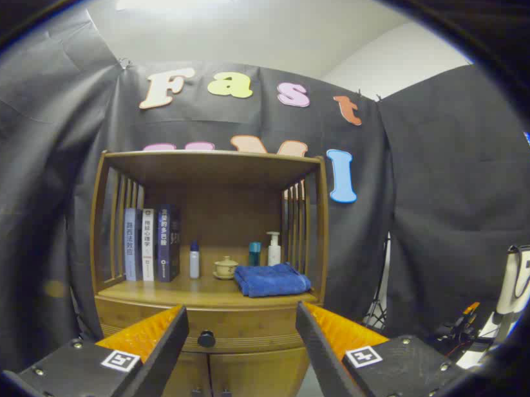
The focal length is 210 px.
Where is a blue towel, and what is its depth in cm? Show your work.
Position in the image: (265, 281)
Edge pixels: (237, 282), (307, 278)
Span in the image = √((307 - 237)² + (282 - 278)²) = 70 px
Physical span ≈ 18.1 cm
Depth = focal length · physical span / span in the image = 210 · 18.1 / 70 = 54.3 cm
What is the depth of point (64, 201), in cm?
65.7
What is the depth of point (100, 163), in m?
0.414
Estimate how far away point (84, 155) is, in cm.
69.8
